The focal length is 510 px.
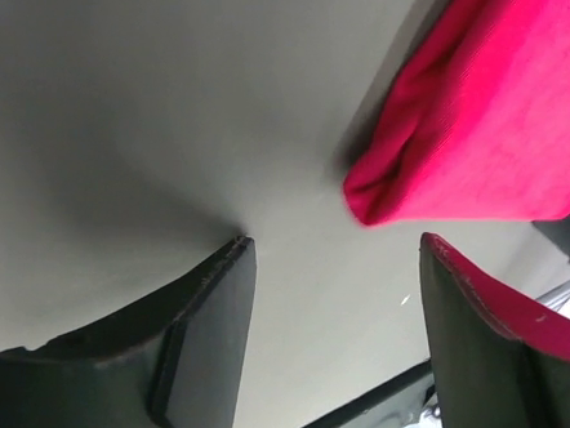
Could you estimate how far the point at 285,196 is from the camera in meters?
0.15

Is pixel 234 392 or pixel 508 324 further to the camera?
pixel 234 392

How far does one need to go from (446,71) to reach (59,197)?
9.8cm

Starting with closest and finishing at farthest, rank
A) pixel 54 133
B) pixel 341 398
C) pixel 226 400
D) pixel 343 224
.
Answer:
1. pixel 54 133
2. pixel 226 400
3. pixel 343 224
4. pixel 341 398

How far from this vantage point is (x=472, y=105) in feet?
0.44

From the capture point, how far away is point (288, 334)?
0.22 m

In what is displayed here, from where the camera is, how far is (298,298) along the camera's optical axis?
0.660ft

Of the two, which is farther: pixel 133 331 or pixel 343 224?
pixel 343 224

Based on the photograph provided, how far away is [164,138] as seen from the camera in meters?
0.11

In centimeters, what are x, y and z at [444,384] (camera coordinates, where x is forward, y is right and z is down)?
(11.5, 3.7, 3.9)

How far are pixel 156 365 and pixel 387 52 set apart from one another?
9.4 cm

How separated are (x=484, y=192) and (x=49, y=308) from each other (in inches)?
6.07

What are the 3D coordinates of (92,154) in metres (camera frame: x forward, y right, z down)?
(0.101, -0.037, -0.012)

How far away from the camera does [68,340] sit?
0.08 metres

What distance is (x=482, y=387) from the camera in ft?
0.27

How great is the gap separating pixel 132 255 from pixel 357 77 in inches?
2.85

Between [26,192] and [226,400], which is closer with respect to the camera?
[26,192]

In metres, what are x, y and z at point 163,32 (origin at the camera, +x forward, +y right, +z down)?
(0.091, -0.022, -0.033)

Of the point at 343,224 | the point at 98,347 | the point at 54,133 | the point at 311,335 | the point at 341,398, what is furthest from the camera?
the point at 341,398

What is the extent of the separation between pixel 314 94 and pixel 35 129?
62mm

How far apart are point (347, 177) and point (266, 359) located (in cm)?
10.6

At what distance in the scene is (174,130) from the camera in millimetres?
108

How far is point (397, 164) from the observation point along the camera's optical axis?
0.15m
